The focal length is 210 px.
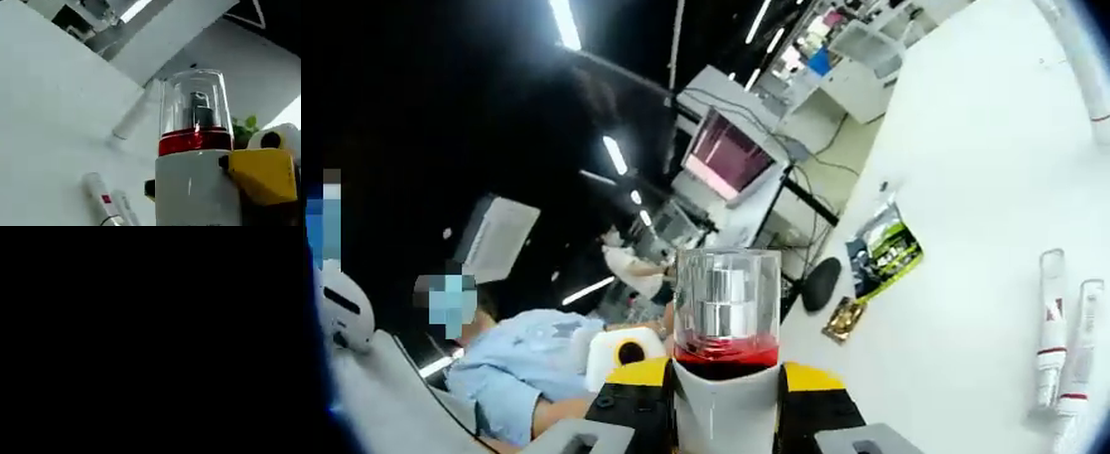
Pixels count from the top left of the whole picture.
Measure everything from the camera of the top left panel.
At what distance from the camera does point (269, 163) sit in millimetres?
79

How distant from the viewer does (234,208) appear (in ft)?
0.253

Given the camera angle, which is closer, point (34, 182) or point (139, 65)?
point (34, 182)

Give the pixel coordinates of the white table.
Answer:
(14, 115)

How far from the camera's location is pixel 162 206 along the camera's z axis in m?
0.086

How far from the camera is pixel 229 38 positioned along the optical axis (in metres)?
3.414

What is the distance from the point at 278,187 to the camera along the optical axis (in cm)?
7.5

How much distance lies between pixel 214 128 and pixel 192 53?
3815 millimetres

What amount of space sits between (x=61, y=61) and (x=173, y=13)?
2.559m

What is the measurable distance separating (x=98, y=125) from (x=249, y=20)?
12.210ft

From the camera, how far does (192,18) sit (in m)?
2.948

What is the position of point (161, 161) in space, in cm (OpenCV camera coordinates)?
(0.5, 2.2, 9.5)

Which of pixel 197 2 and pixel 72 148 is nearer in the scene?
pixel 72 148

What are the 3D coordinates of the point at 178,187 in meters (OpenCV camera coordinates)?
(0.011, 0.031, 0.084)

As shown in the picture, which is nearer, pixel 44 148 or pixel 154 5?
pixel 44 148

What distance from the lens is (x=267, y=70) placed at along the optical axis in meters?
2.727

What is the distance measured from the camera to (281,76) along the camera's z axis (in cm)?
255.2

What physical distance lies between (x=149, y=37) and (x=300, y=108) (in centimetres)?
226.8
